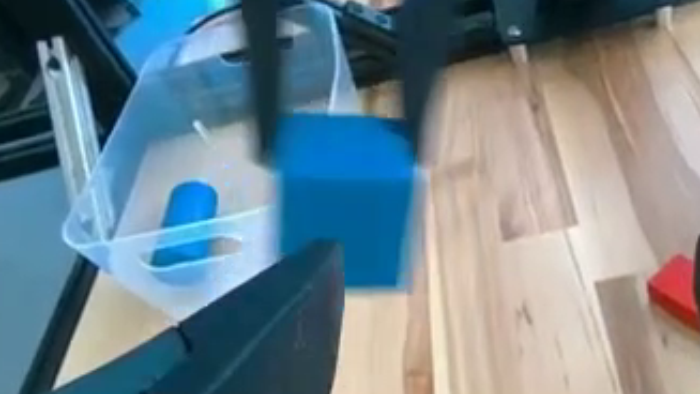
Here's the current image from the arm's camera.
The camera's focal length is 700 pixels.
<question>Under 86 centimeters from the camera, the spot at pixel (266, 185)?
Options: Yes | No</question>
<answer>Yes</answer>
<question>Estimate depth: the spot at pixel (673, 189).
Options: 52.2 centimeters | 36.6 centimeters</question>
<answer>36.6 centimeters</answer>
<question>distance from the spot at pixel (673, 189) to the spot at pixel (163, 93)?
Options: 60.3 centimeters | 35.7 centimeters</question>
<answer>35.7 centimeters</answer>
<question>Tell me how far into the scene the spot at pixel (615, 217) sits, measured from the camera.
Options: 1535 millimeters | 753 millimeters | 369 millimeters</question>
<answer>369 millimeters</answer>
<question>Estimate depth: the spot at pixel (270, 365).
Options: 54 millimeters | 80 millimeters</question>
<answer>80 millimeters</answer>
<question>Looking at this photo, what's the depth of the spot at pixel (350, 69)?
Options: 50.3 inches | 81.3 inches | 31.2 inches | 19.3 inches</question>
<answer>19.3 inches</answer>
